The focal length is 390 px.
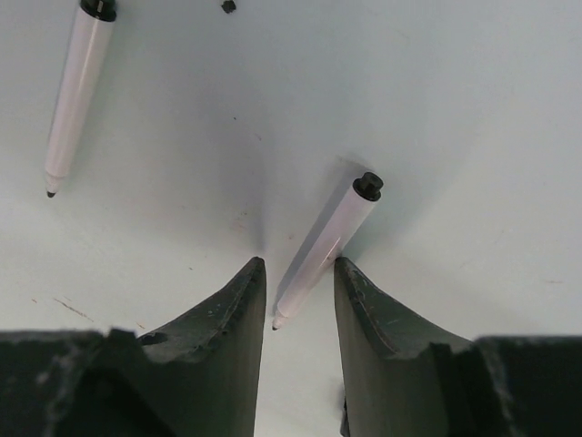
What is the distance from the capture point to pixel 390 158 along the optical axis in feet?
0.39

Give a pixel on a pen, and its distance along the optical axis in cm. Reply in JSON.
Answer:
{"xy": [326, 238], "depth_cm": 14.1}

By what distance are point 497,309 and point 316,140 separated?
0.09m

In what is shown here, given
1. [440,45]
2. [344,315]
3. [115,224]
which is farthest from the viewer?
[115,224]

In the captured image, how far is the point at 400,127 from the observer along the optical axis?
0.370 feet

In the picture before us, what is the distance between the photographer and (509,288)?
0.438ft

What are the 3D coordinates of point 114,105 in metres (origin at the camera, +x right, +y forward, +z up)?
(-0.059, 0.133, 0.038)

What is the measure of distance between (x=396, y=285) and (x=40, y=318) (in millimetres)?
197

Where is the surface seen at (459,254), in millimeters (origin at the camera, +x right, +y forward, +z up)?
(57, 131, -12)

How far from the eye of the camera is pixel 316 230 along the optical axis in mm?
141

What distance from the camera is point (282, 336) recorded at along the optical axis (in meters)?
0.18

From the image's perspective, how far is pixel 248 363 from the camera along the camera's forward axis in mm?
110

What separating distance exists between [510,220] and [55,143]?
16.1cm

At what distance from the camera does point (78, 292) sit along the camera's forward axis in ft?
0.65

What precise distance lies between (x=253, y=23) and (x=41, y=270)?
0.16 metres

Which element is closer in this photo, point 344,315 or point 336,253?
point 344,315

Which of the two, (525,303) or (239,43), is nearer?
(239,43)

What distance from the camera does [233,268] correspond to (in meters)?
0.16
